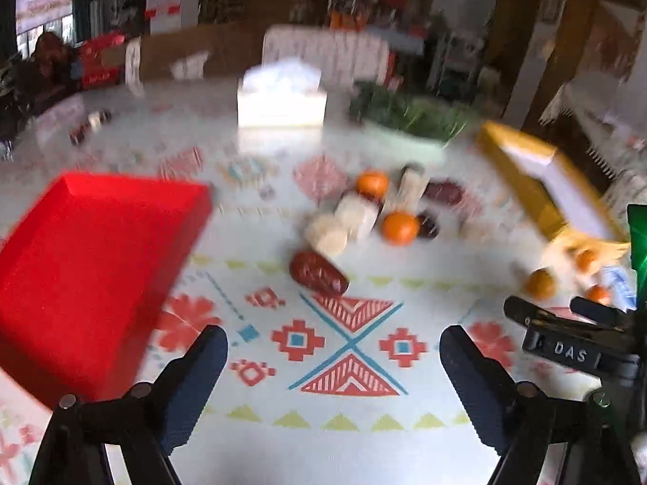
Give me the width of the orange located at (400, 227), please. [cm]

3.5 centimetres

From this vantage point, how far off is the red tray located at (126, 255)? [cm]

21.8 centimetres

Give me the depth of the orange located at (400, 227). [cm]

26.1 centimetres

